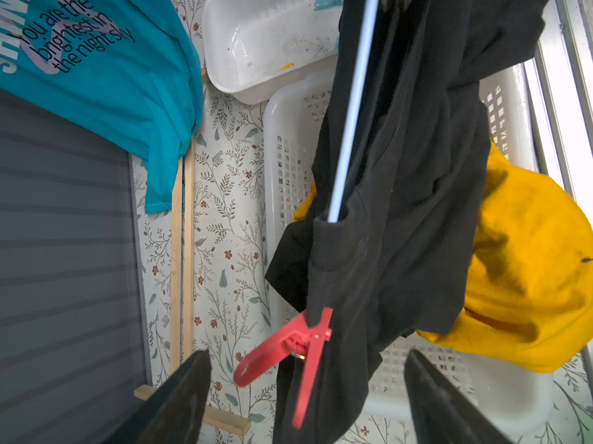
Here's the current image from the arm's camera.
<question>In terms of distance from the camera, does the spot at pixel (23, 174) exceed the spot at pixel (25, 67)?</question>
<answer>yes</answer>
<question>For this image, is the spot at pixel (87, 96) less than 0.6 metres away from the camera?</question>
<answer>yes</answer>
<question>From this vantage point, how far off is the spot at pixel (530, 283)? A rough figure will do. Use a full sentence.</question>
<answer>From the viewpoint of this photo, the spot at pixel (530, 283) is 0.20 metres away.</answer>
